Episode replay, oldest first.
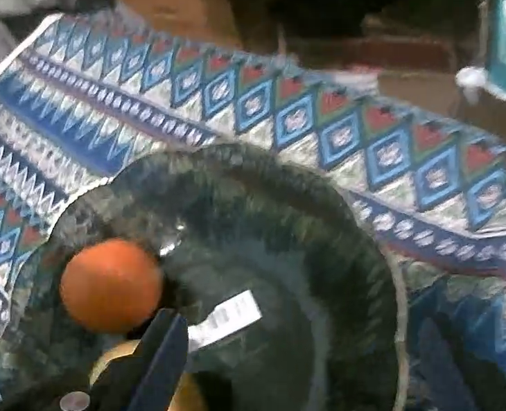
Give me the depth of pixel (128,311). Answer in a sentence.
The camera sees pixel (128,311) at a depth of 24.1 centimeters.
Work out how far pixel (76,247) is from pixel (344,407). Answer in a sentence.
A straight line from pixel (76,247) to pixel (344,407) would be 21.5 centimeters long.
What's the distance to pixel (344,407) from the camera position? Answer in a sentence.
Pixel (344,407) has a depth from the camera of 18.7 centimeters.
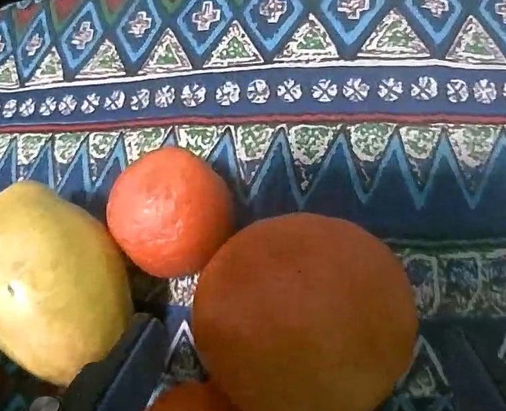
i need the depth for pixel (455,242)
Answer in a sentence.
Pixel (455,242) has a depth from the camera of 14.9 centimeters.
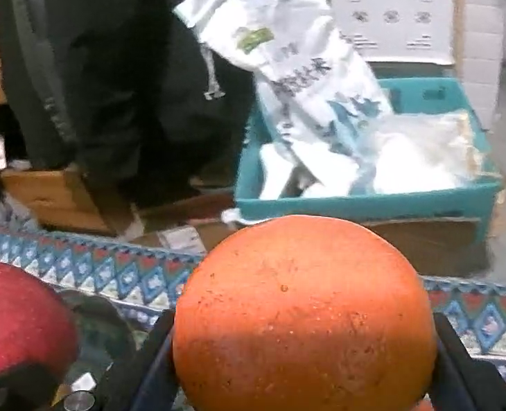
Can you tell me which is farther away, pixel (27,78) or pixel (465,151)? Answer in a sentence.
Ranking pixel (27,78) and pixel (465,151) by depth, the farther comes out as pixel (27,78).
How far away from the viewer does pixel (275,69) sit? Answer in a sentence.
The camera is separated from pixel (275,69) by 53.9 centimeters.
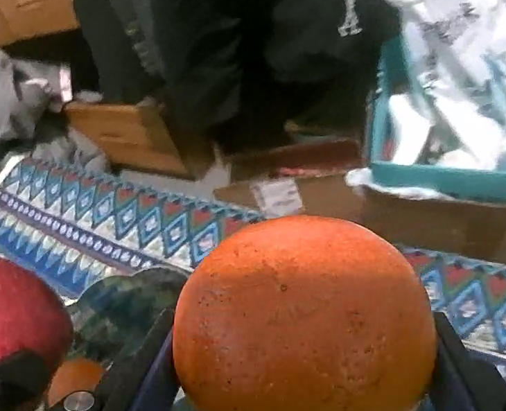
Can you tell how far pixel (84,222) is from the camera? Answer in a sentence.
From the viewpoint of this photo, pixel (84,222) is 47.1 centimeters away.
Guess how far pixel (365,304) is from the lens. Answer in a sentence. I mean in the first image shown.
The estimated depth of pixel (365,304) from the camera is 19.9 centimeters.
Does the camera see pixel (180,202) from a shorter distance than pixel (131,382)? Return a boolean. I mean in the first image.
False
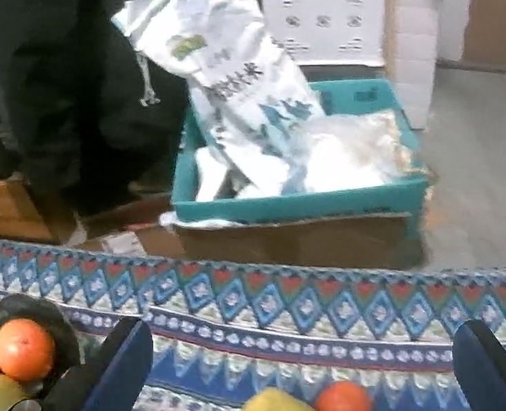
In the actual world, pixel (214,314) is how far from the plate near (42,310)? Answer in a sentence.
The segment joining pixel (214,314) and the plate near (42,310) has a length of 18.8 centimeters.
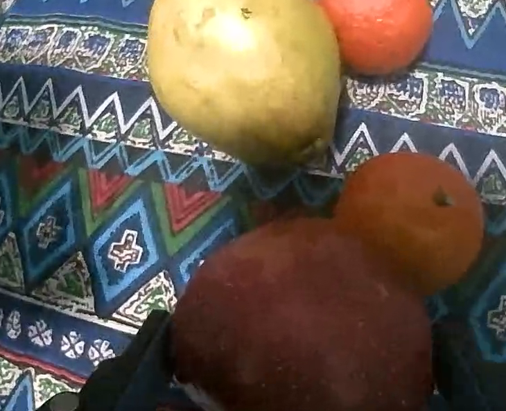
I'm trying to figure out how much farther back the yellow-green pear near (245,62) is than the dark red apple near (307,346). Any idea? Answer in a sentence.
The difference in camera distance, the yellow-green pear near (245,62) minus the dark red apple near (307,346), is 3.7 centimeters.
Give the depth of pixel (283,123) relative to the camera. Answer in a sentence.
In this image, the depth of pixel (283,123) is roughly 12.6 centimeters.
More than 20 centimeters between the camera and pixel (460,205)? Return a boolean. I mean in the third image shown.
True
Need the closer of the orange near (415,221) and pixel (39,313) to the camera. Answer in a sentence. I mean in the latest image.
The nearer to the camera, of the orange near (415,221) and pixel (39,313), is the orange near (415,221).
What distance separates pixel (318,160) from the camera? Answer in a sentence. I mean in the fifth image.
By my estimate, pixel (318,160) is 59.3 centimeters from the camera.
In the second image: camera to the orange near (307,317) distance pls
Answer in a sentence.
Measured from the camera, the orange near (307,317) is 10.3 centimeters away.
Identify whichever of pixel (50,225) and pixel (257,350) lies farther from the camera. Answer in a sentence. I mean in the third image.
Between pixel (50,225) and pixel (257,350), the object deeper in the scene is pixel (50,225).
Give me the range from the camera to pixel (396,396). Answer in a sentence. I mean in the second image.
Looking through the camera, pixel (396,396) is about 13.9 centimeters away.
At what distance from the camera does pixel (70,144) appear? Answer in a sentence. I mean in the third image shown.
The distance from the camera to pixel (70,144) is 74.8 centimeters.
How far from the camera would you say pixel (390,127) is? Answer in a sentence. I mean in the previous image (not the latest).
The photo places pixel (390,127) at a depth of 50.3 centimeters.
